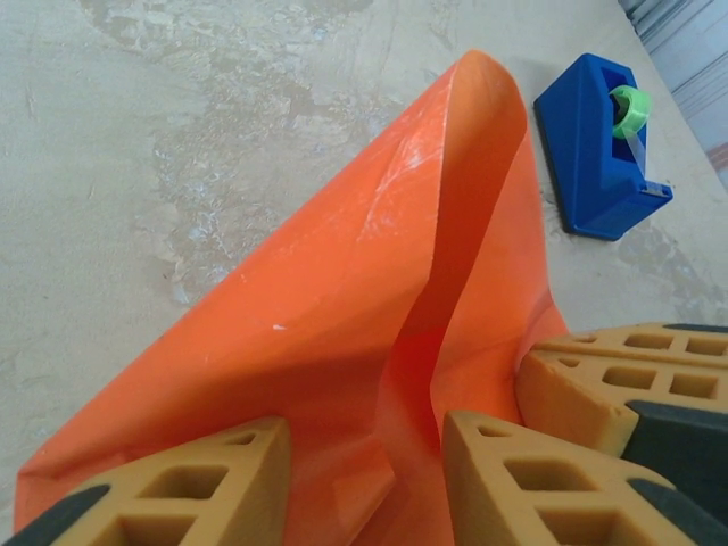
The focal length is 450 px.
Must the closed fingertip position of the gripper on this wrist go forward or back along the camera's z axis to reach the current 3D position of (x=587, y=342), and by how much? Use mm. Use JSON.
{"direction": "forward", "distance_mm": 23}

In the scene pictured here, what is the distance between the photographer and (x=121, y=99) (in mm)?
279

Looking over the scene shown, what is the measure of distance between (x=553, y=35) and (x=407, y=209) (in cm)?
55.2

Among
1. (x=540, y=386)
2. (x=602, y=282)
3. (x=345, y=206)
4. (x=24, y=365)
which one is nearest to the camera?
(x=345, y=206)

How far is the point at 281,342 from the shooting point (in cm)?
7.9

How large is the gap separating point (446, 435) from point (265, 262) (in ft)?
0.166

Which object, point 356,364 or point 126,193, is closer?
point 356,364

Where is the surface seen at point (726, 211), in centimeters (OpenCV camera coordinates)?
(42.5, -6.8, 50.7)

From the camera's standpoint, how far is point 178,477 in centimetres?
7.2

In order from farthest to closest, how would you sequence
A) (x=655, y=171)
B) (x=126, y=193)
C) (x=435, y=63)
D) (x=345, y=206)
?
(x=655, y=171)
(x=435, y=63)
(x=126, y=193)
(x=345, y=206)

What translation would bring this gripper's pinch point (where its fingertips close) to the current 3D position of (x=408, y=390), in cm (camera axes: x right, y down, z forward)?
(1.1, -0.5, 1.2)

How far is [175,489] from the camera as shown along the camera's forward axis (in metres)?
0.072

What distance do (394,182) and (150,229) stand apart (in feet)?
0.705

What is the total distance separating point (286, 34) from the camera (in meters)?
0.353

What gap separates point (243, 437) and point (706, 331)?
4.56 inches

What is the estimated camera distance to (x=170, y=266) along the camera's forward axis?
25.1 centimetres

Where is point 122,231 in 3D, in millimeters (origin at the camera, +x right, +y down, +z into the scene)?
(-134, -22, 248)

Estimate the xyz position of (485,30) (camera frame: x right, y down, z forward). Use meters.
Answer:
(0.133, -0.253, 0.463)

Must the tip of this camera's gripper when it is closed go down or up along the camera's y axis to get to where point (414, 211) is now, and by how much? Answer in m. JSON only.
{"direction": "up", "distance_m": 0.045}

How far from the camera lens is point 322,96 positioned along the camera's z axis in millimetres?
343

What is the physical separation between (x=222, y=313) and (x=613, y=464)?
0.070 metres

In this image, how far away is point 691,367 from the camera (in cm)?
9.9

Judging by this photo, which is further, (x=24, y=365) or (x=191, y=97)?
(x=191, y=97)

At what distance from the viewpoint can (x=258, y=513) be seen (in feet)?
0.229

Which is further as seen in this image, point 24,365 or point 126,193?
point 126,193

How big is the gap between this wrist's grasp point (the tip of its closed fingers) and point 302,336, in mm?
29
